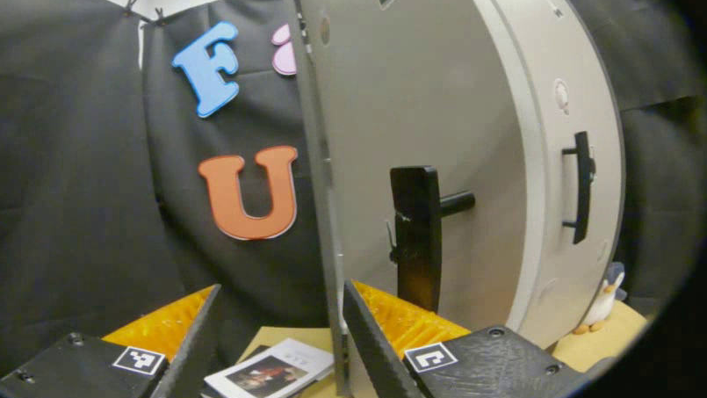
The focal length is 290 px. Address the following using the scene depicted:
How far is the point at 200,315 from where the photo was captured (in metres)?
0.10

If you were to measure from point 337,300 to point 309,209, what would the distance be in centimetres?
50.5

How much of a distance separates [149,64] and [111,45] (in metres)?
0.18

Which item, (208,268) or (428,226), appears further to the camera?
(208,268)

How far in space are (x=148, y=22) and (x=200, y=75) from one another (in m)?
0.37

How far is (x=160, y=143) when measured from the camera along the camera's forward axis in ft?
2.33

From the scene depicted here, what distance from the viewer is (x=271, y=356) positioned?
567 mm

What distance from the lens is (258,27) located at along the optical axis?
0.70 meters

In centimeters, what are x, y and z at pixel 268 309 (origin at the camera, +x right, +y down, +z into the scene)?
(-26.6, 44.1, 86.9)

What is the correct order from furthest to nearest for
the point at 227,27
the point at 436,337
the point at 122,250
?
the point at 227,27 → the point at 122,250 → the point at 436,337

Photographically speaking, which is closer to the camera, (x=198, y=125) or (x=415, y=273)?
(x=415, y=273)

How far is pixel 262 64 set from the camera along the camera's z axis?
28.65 inches

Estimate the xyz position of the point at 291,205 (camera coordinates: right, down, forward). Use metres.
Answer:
(-0.183, 0.022, 0.818)

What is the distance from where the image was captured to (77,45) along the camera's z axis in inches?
14.08

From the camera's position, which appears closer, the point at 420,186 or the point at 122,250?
the point at 420,186

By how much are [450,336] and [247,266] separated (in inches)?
33.51

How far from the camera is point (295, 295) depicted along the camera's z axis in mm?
867

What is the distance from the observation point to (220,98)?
2.416ft

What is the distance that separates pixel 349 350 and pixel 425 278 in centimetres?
35.1

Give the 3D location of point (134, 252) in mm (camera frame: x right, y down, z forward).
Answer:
(-608, 205, 618)

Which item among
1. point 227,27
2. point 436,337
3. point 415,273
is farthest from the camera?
point 227,27

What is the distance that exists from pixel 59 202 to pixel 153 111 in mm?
460

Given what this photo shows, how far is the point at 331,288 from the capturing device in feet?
1.13
